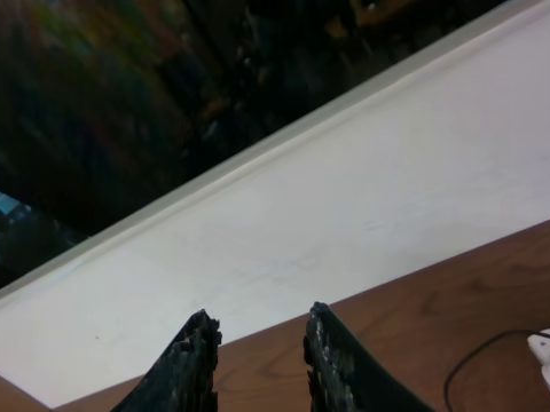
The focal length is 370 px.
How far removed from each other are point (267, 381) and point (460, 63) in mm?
644

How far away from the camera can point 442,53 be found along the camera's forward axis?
1.841 feet

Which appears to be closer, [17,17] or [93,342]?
[17,17]

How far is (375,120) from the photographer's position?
602mm

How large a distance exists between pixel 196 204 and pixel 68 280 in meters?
0.343

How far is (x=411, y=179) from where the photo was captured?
65.3 centimetres

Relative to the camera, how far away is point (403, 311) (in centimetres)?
69.7

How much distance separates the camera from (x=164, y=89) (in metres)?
0.846

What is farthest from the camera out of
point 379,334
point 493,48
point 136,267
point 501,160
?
point 136,267

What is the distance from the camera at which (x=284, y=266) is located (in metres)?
0.740

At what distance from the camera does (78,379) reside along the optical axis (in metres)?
0.929

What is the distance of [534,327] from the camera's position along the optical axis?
0.572 metres

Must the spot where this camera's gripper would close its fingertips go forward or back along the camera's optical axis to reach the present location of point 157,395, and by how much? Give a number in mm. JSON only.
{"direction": "back", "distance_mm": 36}

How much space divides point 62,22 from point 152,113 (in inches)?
10.27

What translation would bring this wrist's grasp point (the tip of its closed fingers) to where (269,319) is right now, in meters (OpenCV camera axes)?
(-0.005, 0.215, 0.722)

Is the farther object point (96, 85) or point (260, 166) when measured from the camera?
point (96, 85)

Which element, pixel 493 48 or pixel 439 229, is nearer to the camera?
pixel 493 48

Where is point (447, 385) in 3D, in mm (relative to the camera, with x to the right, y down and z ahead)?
(254, 266, 568)

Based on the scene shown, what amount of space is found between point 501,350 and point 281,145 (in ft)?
1.481

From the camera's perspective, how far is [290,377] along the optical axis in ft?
2.325

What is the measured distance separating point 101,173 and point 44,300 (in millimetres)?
329

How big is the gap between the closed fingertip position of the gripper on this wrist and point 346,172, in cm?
57.0

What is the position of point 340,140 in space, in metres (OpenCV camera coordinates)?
(0.106, -0.107, 0.615)

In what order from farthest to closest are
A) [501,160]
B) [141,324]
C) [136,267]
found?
[141,324], [136,267], [501,160]

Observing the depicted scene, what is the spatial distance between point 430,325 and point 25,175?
89.4 cm

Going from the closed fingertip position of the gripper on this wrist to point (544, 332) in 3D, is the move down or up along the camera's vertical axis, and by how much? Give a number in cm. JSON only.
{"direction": "down", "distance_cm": 14.0}

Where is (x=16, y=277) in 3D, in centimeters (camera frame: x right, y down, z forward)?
(-59.6, 16.6, 81.1)
